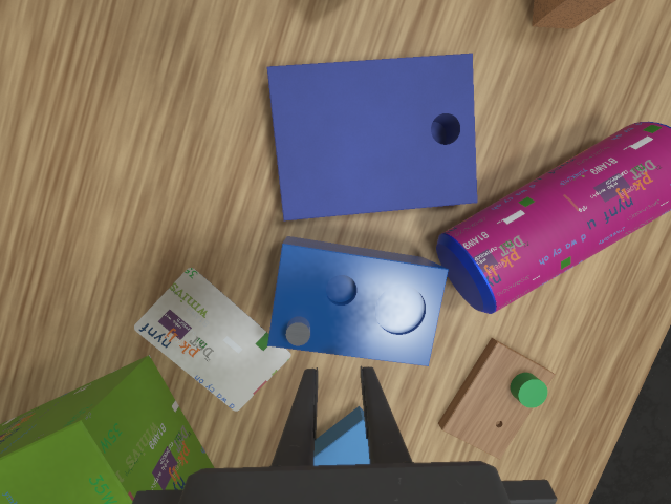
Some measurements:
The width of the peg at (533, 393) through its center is 2 cm.
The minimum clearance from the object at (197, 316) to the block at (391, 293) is 1 cm.
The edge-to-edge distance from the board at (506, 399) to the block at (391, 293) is 5 cm.
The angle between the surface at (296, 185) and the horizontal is 0 deg.
